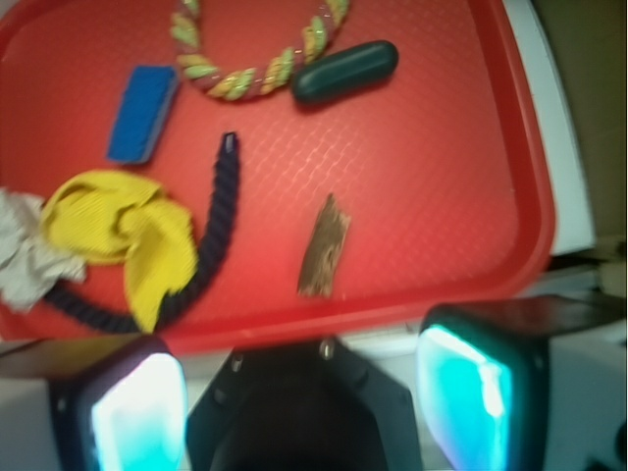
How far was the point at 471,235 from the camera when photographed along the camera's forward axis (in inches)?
8.85

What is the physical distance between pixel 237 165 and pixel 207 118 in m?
0.05

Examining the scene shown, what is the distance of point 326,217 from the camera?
0.21m

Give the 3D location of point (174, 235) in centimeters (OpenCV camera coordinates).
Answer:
(-7.9, -0.3, 20.5)

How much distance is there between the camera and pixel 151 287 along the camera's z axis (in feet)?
0.68

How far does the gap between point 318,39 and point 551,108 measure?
0.18m

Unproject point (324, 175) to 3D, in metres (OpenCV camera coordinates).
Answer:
(0.018, -0.046, 0.229)

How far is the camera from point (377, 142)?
229 millimetres

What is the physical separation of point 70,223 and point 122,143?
0.215ft

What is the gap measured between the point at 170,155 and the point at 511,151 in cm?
24.4

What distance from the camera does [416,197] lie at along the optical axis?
0.23 meters

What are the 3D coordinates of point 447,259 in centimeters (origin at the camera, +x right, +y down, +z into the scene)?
(10.5, 1.4, 22.4)

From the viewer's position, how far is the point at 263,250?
22.7 centimetres

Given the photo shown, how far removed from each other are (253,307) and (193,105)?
0.15 meters

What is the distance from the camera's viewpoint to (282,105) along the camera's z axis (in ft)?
0.76

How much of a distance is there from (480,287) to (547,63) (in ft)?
0.59

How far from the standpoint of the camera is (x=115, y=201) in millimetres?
208

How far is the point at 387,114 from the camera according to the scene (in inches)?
9.02
